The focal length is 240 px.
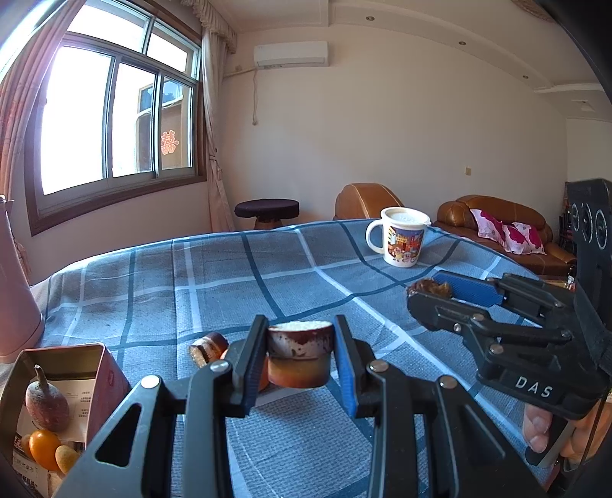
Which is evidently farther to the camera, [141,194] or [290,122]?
[290,122]

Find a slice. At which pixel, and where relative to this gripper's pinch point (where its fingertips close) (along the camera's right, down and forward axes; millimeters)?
(209, 348), offset (-81, 43, 60)

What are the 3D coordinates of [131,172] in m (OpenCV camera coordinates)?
(-1.169, -0.624, 1.238)

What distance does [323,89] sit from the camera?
1974mm

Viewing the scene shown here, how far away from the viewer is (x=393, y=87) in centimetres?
187.4

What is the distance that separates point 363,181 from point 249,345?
2.528 meters

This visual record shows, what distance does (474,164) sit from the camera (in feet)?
6.811

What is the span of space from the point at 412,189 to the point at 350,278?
7.918 ft

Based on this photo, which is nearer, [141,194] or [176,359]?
[176,359]

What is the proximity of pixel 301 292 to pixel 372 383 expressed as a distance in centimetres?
27.0

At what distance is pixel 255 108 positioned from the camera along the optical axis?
83.03 inches

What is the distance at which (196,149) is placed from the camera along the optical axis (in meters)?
1.940

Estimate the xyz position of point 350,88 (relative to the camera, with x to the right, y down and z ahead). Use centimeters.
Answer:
(54.9, -184.3, 193.9)

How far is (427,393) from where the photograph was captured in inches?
2.51

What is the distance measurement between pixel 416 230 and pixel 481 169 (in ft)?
9.482

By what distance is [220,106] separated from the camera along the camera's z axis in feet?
6.879

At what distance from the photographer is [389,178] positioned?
90.34 inches

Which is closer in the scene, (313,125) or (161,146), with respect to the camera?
(161,146)
